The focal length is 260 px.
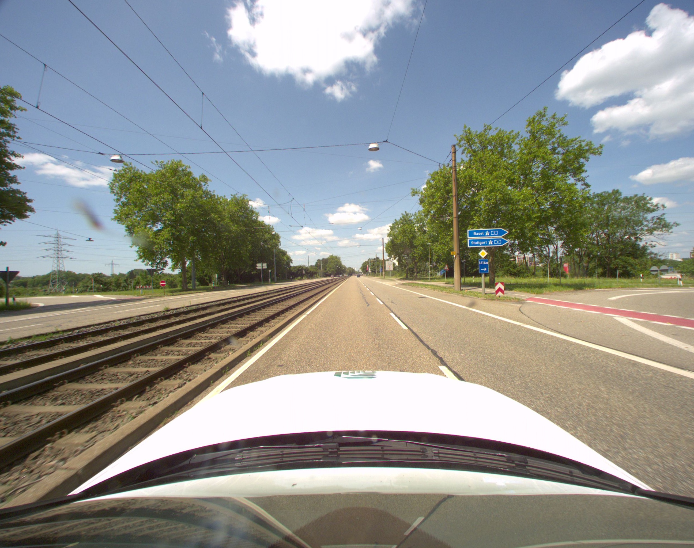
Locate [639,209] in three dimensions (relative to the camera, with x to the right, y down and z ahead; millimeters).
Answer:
(42808, -9180, 38652)

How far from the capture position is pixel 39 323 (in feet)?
33.9

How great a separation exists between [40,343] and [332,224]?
56.6 ft

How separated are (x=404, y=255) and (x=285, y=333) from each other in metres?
61.9

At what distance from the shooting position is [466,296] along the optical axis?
54.8 ft

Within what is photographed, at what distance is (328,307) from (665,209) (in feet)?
184

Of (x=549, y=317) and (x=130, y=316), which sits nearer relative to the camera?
(x=549, y=317)

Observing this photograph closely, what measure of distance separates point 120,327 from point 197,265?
131ft

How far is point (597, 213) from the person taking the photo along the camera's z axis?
39249 millimetres

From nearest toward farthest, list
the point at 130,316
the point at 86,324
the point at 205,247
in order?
the point at 86,324, the point at 130,316, the point at 205,247

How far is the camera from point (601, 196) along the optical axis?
43741 mm

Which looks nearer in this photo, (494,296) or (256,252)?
(494,296)

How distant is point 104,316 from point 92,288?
5369 cm

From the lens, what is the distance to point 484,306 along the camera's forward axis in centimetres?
1159

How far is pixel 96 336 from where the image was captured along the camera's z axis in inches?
299

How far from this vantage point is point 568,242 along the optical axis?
23806 mm

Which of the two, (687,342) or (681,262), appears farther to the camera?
(681,262)

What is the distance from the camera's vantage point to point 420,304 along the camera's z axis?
13001 mm

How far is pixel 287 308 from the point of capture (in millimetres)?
11992

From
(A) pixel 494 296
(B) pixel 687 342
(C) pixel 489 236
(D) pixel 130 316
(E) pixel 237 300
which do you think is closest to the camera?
(B) pixel 687 342

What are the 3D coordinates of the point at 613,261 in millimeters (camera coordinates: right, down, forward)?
(42647, -1847, 42372)

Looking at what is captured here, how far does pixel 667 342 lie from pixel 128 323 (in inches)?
600

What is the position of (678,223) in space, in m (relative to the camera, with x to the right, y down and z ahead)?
(47.80, -7.11, 38.04)
